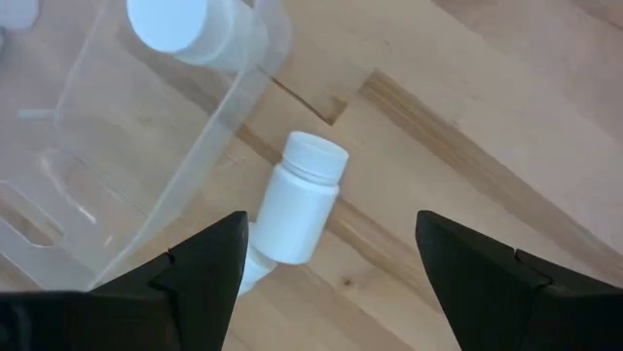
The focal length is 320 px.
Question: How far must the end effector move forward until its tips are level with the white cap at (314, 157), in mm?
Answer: About 64mm, forward only.

